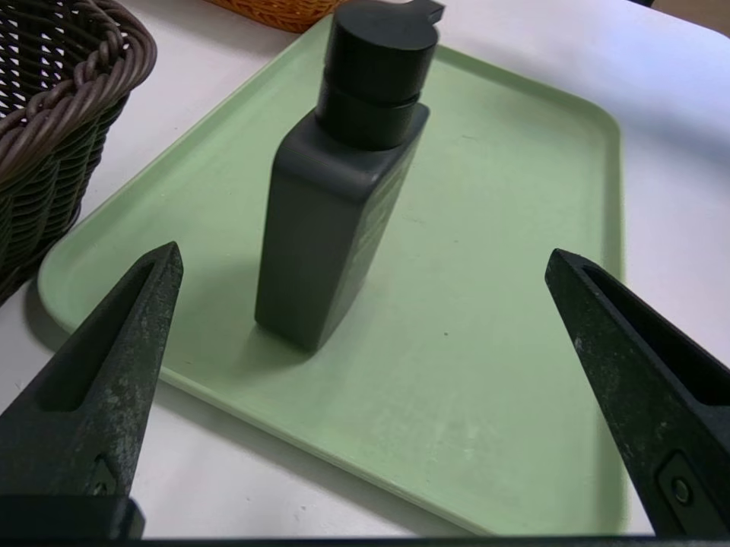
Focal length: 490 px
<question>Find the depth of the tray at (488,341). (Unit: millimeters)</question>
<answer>251 mm</answer>
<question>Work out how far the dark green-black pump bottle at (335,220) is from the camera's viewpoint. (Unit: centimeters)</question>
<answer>15.7 cm</answer>
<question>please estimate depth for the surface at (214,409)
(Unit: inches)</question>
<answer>7.7 in</answer>
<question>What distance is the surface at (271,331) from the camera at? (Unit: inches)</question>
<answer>8.6 in</answer>
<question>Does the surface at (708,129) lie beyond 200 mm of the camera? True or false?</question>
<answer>True</answer>
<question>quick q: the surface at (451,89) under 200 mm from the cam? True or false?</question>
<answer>False</answer>
